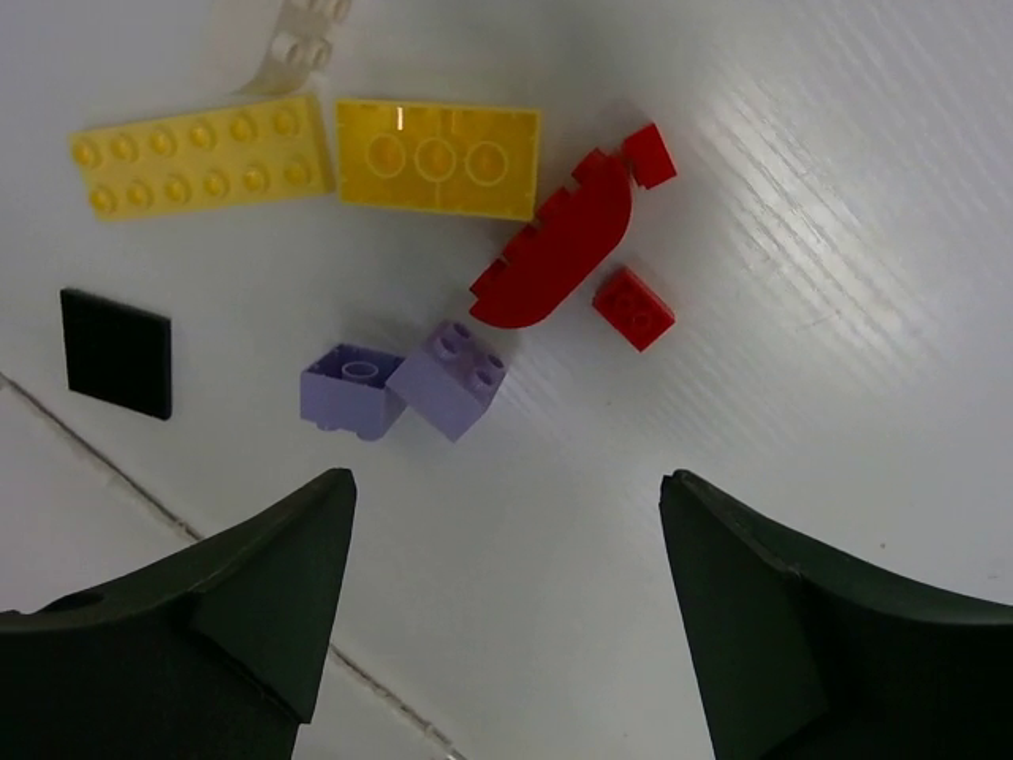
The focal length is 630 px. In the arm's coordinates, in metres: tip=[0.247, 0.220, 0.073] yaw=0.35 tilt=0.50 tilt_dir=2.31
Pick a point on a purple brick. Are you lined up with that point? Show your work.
Purple brick: pixel (448, 379)
Going straight down, the gripper lands at: (556, 356)
Offset right in the image ≈ -0.032 m
Offset up in the image ≈ 0.001 m
Image right, in the arm's axes = (cos(yaw), sin(yaw)) = (cos(0.35), sin(0.35)) = (0.939, 0.343)
Image up, in the arm's axes = (-sin(yaw), cos(yaw)) = (-0.343, 0.939)
Move = offset right × image right + offset up × image up = -0.032 × (0.939, 0.343) + 0.001 × (-0.343, 0.939) = (-0.030, -0.010) m
New position = tip + move = (0.247, 0.220) + (-0.030, -0.010) = (0.217, 0.210) m
Distance to move = √((-0.030)² + (-0.010)²) = 0.032 m
Lined up (within 0.02 m)? 0.032 ≥ 0.02, so no
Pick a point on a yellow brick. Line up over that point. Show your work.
Yellow brick: pixel (420, 157)
Going straight down, the gripper lands at: (556, 356)
Offset right in the image ≈ -0.040 m
Offset up in the image ≈ 0.069 m
Image right, in the arm's axes = (cos(yaw), sin(yaw)) = (cos(0.35), sin(0.35)) = (0.939, 0.343)
Image up, in the arm's axes = (-sin(yaw), cos(yaw)) = (-0.343, 0.939)
Move = offset right × image right + offset up × image up = -0.040 × (0.939, 0.343) + 0.069 × (-0.343, 0.939) = (-0.061, 0.051) m
New position = tip + move = (0.247, 0.220) + (-0.061, 0.051) = (0.186, 0.271) m
Distance to move = √((-0.061)² + 0.051²) = 0.080 m
Lined up to begin with (within 0.02 m)? 0.080 ≥ 0.02, so no
